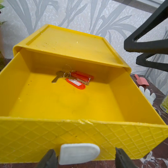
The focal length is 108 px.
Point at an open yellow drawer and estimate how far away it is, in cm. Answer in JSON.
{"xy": [48, 140], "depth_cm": 9.4}
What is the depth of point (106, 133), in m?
0.098
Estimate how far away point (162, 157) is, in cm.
32.9
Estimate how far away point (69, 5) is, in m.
0.530
